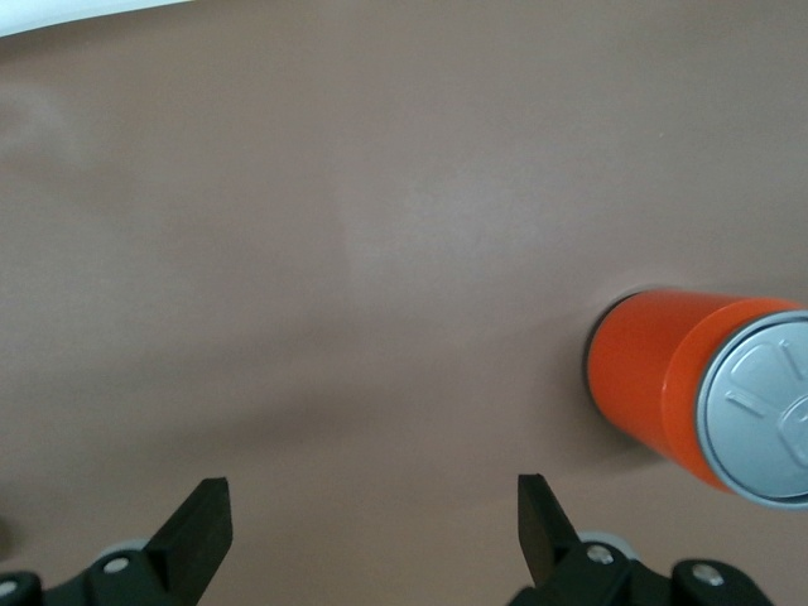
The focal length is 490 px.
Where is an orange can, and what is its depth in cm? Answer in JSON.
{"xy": [700, 373], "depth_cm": 39.4}
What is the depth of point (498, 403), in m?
0.588
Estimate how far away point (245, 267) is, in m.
0.559
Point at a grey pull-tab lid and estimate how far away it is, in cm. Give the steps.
Pixel: (753, 394)
Endpoints: (751, 322), (751, 499)
Span in the image = 499 - 322 = 177 px
Actual span ≈ 14.5 cm
Distance = focal length · actual span / span in the image = 490 · 14.5 / 177 = 40.1 cm
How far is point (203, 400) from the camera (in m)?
0.572
